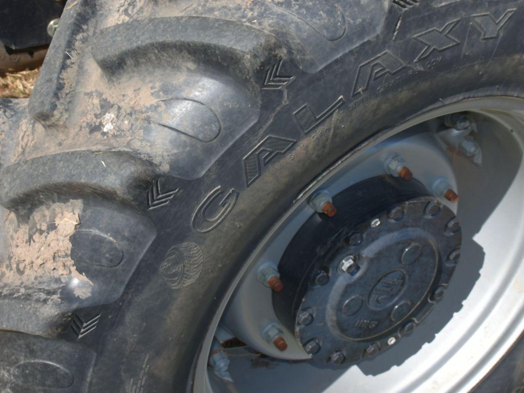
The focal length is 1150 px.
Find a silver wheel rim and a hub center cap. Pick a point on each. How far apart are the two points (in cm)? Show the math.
Silver wheel rim: pixel (410, 368), depth ≈ 175.8 cm
Hub center cap: pixel (372, 273), depth ≈ 157.1 cm
Gap across the image ≈ 19.2 cm
Depth gap = 175.8 - 157.1 = 18.7 cm
Total distance = √(gap across the image² + depth gap²) = √(19.2² + 18.7²) = 26.8 cm
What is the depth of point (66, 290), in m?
1.301
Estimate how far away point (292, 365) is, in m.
1.731
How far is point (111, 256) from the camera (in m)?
1.297
